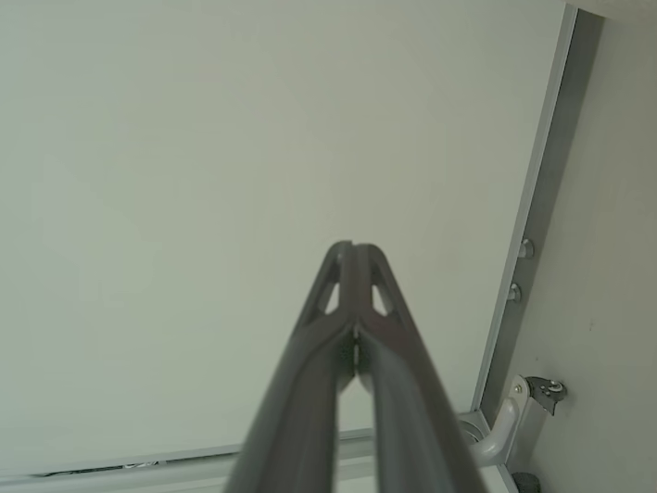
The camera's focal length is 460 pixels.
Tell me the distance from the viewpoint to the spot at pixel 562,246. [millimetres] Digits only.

742

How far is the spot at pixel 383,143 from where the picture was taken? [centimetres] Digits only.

63.8

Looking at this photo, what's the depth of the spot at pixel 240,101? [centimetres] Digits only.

58.9

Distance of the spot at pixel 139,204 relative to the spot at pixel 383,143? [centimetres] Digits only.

34.9

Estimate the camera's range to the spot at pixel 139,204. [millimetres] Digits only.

628

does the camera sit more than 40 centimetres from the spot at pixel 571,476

yes

